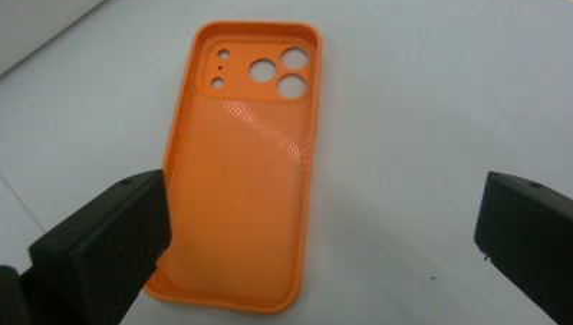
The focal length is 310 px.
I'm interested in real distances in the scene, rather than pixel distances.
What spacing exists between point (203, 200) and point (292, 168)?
4.9 cm

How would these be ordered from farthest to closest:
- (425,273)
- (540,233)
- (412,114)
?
(412,114)
(425,273)
(540,233)

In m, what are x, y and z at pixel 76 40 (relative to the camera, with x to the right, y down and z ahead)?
(-0.138, -0.080, 0.207)

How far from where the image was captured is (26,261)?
159 mm

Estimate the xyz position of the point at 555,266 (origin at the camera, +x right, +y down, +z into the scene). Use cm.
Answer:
(5.9, 2.3, 6.7)

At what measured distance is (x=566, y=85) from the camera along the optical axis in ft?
0.552

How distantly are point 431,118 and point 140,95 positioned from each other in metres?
0.169

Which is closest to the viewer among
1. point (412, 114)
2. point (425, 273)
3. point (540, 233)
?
point (540, 233)

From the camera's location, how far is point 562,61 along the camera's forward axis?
0.174m

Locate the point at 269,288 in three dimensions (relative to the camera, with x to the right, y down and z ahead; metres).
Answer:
(-0.008, 0.059, 0.145)

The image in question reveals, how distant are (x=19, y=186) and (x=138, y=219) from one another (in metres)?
0.150

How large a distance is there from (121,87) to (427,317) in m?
0.207

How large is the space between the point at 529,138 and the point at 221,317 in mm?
178

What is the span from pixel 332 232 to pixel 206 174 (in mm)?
72

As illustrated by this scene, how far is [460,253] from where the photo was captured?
0.143 metres

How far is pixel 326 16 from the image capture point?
19.8cm

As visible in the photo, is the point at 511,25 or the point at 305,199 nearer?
the point at 305,199

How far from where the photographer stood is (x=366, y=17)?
7.67 inches

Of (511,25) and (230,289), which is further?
(511,25)

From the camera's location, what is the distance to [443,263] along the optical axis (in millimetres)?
143

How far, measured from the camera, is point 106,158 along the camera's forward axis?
0.577 feet

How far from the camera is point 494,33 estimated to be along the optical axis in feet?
0.602

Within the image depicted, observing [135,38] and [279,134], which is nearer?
[279,134]
